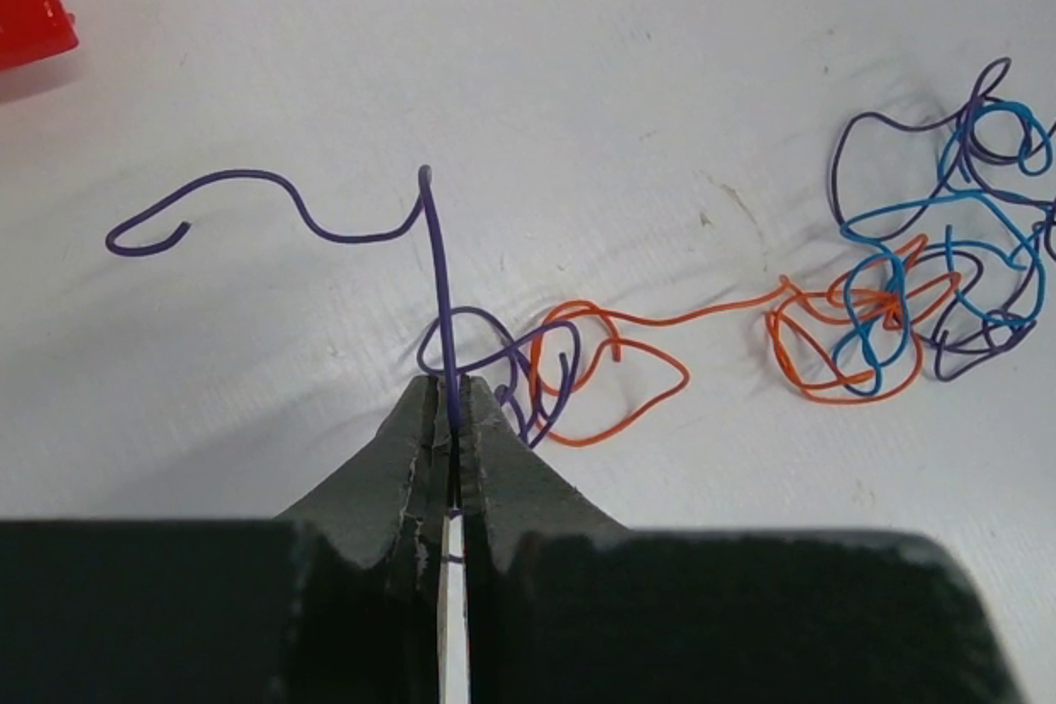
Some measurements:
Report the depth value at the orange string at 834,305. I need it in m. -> 0.272
